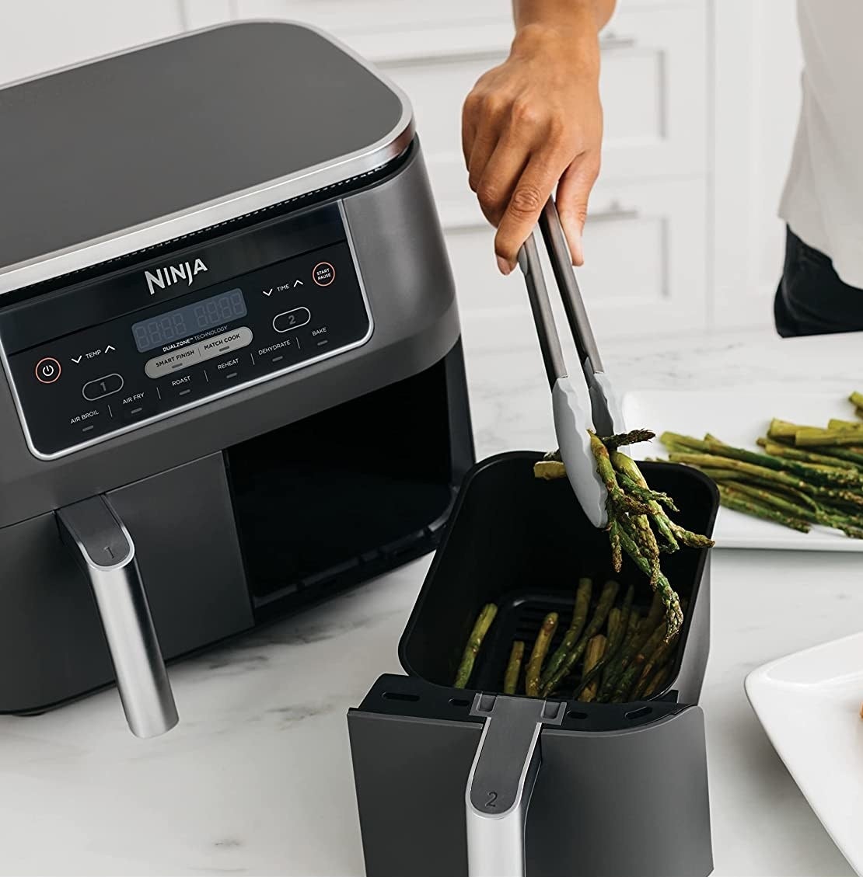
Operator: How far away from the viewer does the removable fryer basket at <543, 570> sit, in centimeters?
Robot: 118.3cm
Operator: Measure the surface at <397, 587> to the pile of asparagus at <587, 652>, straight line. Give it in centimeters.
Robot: 15.6cm
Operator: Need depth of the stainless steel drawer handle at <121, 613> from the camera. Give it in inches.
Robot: 39.0in
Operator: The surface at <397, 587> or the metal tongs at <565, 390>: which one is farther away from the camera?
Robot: The surface at <397, 587>
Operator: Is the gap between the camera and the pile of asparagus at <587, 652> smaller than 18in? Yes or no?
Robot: No
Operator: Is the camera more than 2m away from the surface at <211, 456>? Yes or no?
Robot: No
